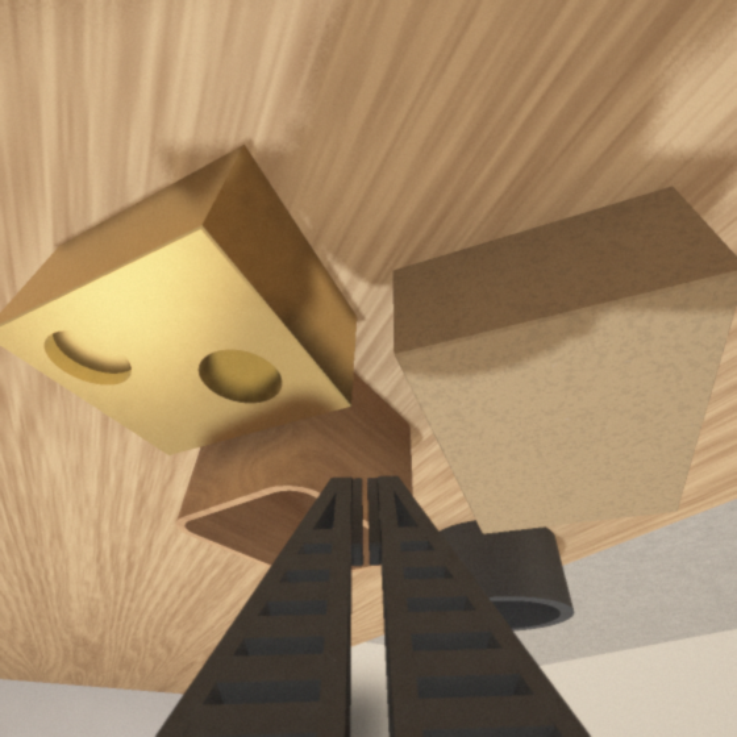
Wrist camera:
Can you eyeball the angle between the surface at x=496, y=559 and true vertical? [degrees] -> 0
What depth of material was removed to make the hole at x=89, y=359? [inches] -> 0.2
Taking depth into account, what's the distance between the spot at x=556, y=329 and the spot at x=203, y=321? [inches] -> 3.5
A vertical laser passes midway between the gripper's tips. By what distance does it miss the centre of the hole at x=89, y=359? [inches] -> 3.1
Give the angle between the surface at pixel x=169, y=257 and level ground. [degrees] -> 0
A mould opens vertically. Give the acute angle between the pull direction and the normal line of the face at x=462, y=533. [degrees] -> 90
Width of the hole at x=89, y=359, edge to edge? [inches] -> 0.9
